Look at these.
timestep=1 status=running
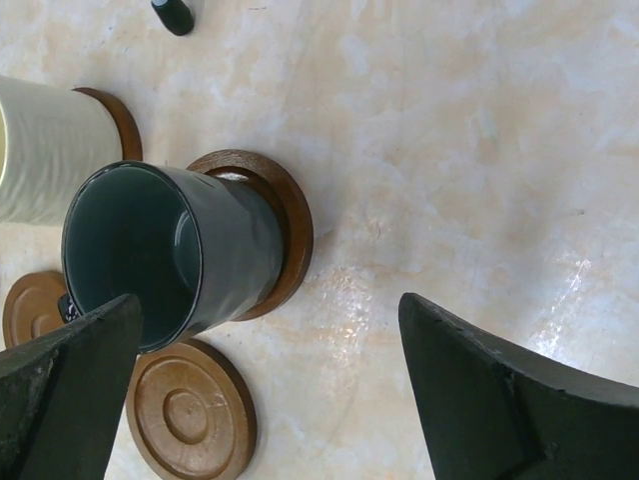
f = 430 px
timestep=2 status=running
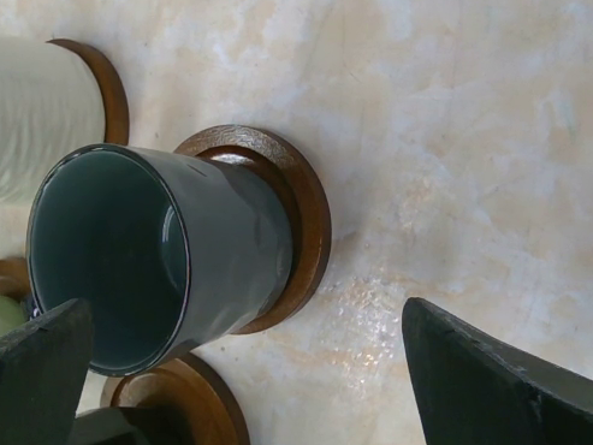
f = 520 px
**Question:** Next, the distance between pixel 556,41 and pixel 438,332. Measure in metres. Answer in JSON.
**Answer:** {"answer_m": 0.146}

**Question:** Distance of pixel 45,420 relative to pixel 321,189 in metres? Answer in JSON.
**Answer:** {"answer_m": 0.172}

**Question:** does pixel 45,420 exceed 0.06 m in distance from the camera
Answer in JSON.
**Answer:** {"answer": true}

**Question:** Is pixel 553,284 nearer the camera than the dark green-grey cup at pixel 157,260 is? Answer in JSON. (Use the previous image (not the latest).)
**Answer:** {"answer": true}

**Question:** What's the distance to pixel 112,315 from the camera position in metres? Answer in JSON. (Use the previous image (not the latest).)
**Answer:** {"answer_m": 0.116}

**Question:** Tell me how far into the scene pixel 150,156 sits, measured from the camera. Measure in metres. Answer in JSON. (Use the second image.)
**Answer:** {"answer_m": 0.188}

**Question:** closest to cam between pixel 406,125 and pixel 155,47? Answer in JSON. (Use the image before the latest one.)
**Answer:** {"answer": "pixel 406,125"}

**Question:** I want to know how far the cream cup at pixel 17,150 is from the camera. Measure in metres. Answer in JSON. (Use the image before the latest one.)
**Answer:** {"answer_m": 0.229}

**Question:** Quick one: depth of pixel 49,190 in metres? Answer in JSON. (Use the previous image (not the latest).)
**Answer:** {"answer_m": 0.254}

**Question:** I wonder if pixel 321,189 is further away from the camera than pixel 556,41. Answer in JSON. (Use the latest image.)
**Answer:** {"answer": true}

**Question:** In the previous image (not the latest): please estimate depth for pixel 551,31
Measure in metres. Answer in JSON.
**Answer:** {"answer_m": 0.213}

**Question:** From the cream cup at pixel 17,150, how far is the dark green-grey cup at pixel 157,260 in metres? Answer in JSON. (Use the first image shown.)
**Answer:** {"answer_m": 0.100}

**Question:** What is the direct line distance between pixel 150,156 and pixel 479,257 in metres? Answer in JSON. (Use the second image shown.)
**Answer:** {"answer_m": 0.142}

